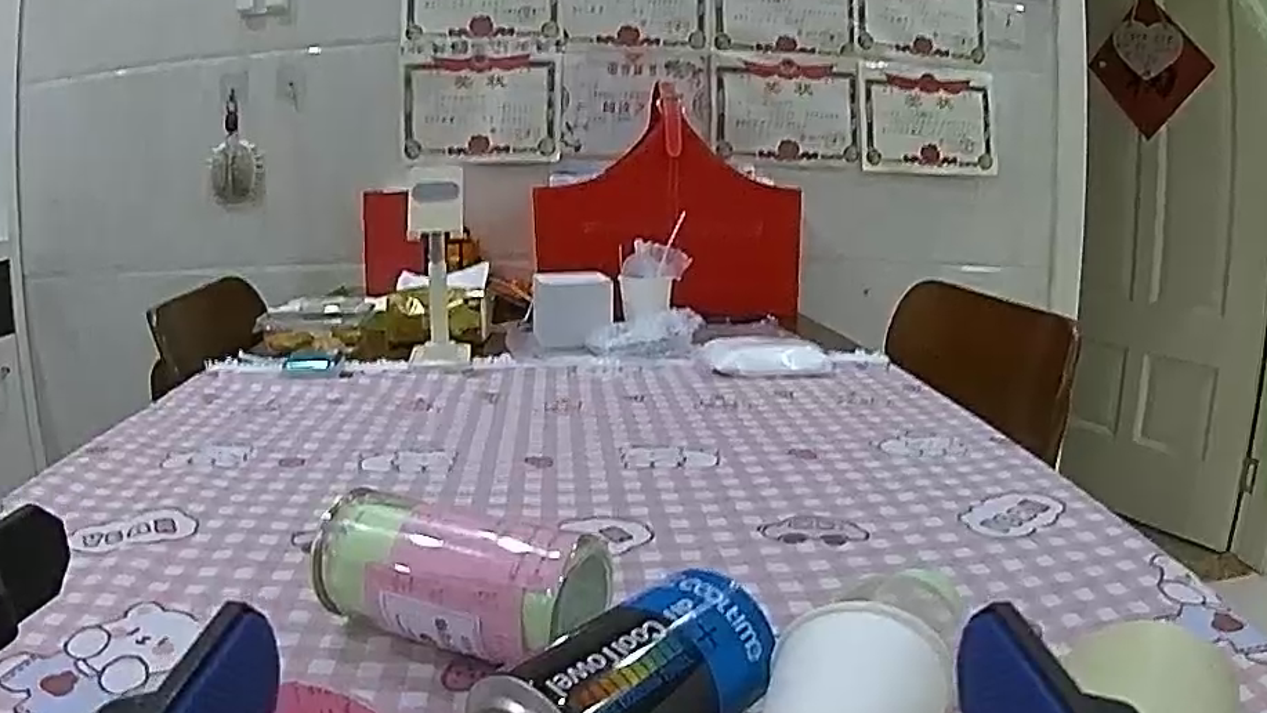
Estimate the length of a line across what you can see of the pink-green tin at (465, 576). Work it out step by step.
Actual span ≈ 6.1 cm
Endpoints: (450, 653), (477, 520)
Span in the image = √((477 - 450)² + (653 - 520)²) = 136 px
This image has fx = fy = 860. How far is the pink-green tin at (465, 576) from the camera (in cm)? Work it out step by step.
Depth = focal length × actual span / span in the image = 860 × 6.1 / 136 = 38.6 cm
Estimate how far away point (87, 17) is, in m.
1.321
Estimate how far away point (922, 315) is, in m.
1.169
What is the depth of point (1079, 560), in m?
0.467
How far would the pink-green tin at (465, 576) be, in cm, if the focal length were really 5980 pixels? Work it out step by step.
Depth = focal length × actual span / span in the image = 5980 × 6.1 / 136 = 268.2 cm
